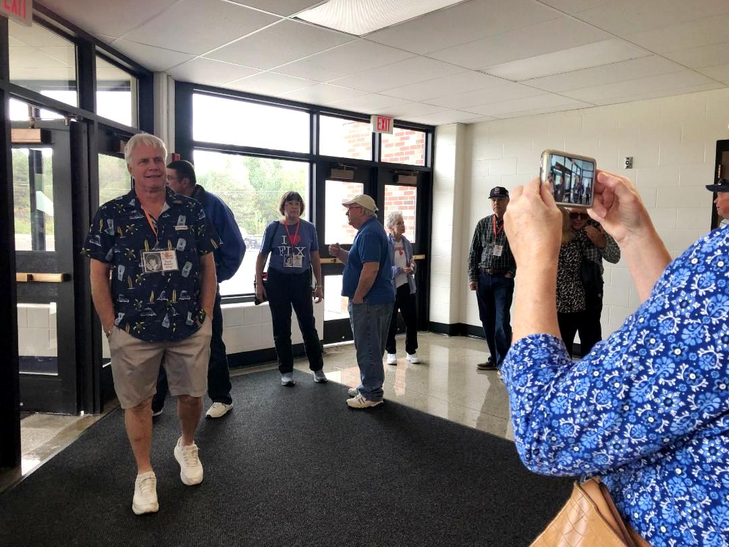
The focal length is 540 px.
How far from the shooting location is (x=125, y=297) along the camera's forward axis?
2.33m

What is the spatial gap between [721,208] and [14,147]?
4.10m

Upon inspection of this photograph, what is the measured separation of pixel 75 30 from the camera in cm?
338

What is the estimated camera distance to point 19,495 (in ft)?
8.48

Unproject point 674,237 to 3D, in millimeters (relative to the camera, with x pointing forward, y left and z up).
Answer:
(4969, -2842, 331)

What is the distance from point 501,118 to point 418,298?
237 centimetres

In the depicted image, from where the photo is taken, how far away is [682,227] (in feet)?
16.1

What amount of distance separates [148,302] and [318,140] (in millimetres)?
3750

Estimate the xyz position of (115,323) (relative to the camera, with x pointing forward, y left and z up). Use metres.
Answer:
(2.34, 1.08, -0.21)

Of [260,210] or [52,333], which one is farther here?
[260,210]

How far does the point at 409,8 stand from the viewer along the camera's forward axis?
3.08 metres

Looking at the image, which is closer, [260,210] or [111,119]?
[111,119]

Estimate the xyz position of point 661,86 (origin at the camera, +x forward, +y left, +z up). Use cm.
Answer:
(462, -254, 159)

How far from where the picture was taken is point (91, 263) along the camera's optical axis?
2332mm

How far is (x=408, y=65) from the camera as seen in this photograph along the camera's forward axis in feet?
13.7

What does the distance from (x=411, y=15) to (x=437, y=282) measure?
403 centimetres

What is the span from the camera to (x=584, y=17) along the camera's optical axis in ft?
10.2

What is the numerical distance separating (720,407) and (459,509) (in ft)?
7.31

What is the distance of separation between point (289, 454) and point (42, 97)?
7.93 feet

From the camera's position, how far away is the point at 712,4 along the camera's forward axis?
9.54 ft

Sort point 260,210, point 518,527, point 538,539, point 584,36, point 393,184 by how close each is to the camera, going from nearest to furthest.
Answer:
1. point 538,539
2. point 518,527
3. point 584,36
4. point 260,210
5. point 393,184

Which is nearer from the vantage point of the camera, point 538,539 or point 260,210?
point 538,539

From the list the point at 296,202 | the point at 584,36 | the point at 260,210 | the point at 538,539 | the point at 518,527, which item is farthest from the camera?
the point at 260,210
